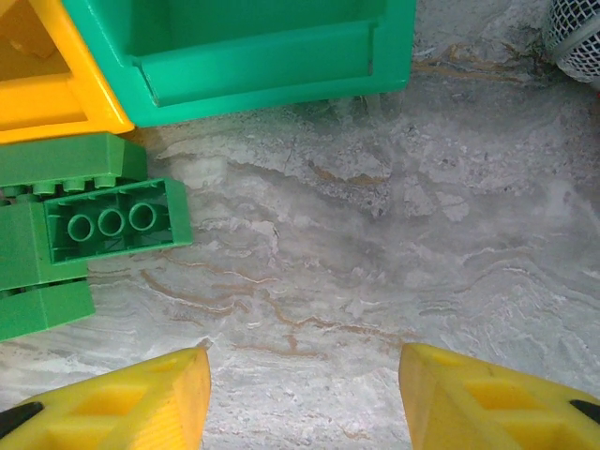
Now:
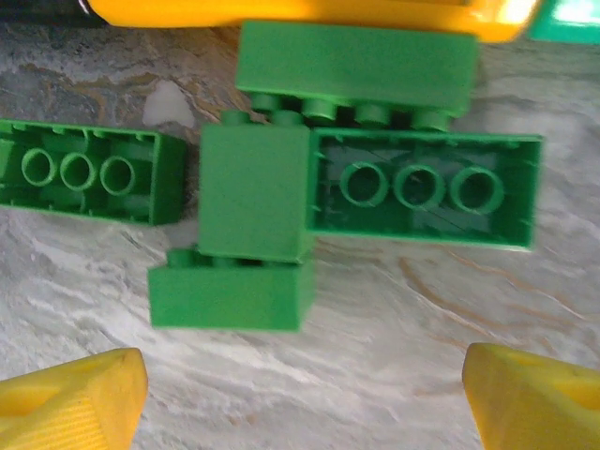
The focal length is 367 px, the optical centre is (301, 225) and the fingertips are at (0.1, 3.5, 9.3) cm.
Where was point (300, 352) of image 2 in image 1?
[93, 353]
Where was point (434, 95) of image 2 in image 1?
[97, 167]
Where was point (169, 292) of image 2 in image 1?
out of view
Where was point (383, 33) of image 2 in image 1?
[55, 141]
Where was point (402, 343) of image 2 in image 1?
[156, 329]
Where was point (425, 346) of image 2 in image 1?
[170, 327]
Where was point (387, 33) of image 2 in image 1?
[57, 140]
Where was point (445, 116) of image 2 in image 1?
[110, 178]
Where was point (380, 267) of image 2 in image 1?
[131, 279]
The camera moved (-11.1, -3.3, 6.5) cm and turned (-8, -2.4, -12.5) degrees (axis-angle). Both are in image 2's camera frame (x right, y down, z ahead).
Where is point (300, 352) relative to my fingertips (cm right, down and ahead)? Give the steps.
In image 1: (93, 353)
Lens distortion: small
Without the rotation = (93, 353) rotated by (8, 2.4, 12.5) degrees = (102, 253)
Parallax in x = 102 − 300 = -198 px
Pixels from centre = 102 − 301 = -199 px
Depth = (focal length × move right − pixels from centre × move ahead) / parallax = (367 × (-11.1) − (-199) × 6.5) / (-198) = (-4073.7 − (-1293.5)) / (-198) = -2780.2 / (-198) = 14.0 cm
Right of the camera = (x − centre x) × depth / focal length = (300 − 301) × 14.0 / 367 = 0.0 cm
Down from the camera = (y − centre y) × depth / focal length = (352 − 225) × 14.0 / 367 = 4.8 cm
From the fingertips = (right, down, depth) − fingertips = (0.0, 4.8, 14.0) − (0.1, 3.5, 9.3) = (-0.1, 1.3, 4.7) cm
Between the fingers? no
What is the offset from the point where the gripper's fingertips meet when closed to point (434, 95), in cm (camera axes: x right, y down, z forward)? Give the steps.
In image 1: (97, 167)
Lens distortion: small
Without the rotation = (97, 167) rotated by (8, 2.4, 12.5) degrees = (132, 73)
Parallax in x = 132 − 434 = -302 px
Pixels from centre = 132 − 301 = -169 px
Depth = (focal length × move right − pixels from centre × move ahead) / parallax = (367 × (-11.1) − (-169) × 6.5) / (-302) = (-4073.7 − (-1098.5)) / (-302) = -2975.2 / (-302) = 9.9 cm
Right of the camera = (x − centre x) × depth / focal length = (434 − 301) × 9.9 / 367 = 3.6 cm
Down from the camera = (y − centre y) × depth / focal length = (95 − 225) × 9.9 / 367 = -3.5 cm
From the fingertips = (right, down, depth) − fingertips = (3.6, -3.5, 9.9) − (0.1, 3.5, 9.3) = (3.5, -7.0, 0.6) cm
Between the fingers? no
